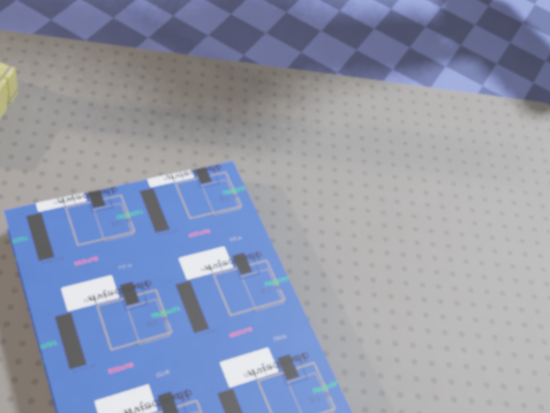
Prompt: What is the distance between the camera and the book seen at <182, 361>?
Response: around 455 millimetres

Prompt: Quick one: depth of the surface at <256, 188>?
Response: around 565 millimetres

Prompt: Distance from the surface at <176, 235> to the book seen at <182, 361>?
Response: around 86 millimetres

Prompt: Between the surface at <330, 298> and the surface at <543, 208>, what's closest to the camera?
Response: the surface at <330, 298>

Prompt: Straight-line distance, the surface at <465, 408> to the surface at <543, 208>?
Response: around 186 millimetres

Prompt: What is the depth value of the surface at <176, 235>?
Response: around 504 millimetres

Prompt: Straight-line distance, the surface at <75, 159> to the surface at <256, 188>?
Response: around 129 millimetres

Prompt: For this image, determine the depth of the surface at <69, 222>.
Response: around 495 millimetres

